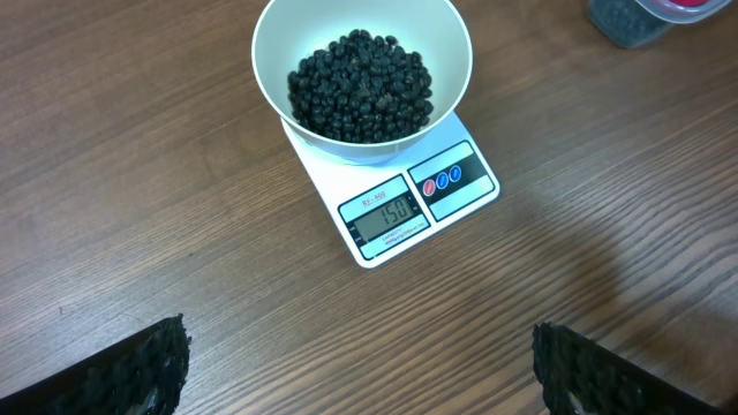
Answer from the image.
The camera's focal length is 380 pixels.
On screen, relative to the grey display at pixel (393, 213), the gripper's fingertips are lower.
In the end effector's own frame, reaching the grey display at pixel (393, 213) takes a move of 0.020 metres right, 0.079 metres down and 0.227 metres forward.
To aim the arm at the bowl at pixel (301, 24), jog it 0.060 metres left and 0.073 metres up.
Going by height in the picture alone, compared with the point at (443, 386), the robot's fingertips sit higher.
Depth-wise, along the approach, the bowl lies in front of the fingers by 0.288 metres.
